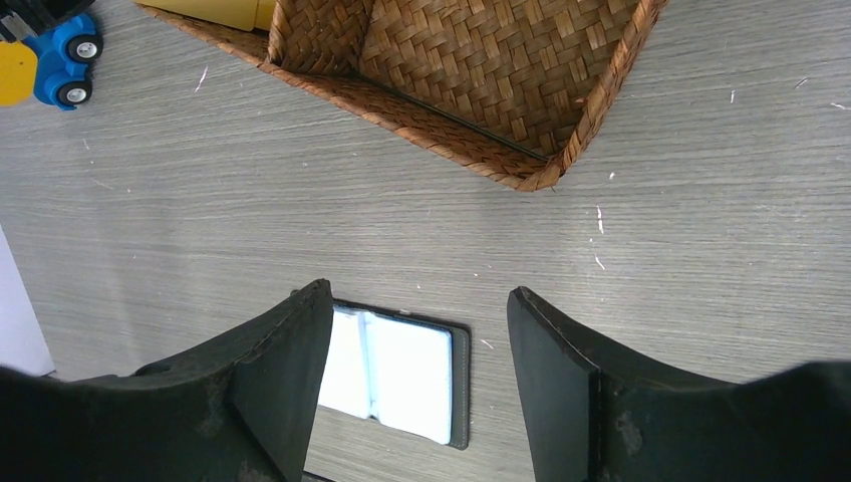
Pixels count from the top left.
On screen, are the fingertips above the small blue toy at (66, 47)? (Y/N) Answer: N.
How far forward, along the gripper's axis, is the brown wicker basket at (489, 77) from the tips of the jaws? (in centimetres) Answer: About 14.6 centimetres, forward only.
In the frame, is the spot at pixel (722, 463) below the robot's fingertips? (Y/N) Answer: Y.
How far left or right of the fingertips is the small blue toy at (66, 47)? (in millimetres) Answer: For the small blue toy at (66, 47): 297 millimetres left.
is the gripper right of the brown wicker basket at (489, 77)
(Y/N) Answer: N.
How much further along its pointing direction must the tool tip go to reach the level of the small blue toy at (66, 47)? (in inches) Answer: 10.5 inches from the fingertips.
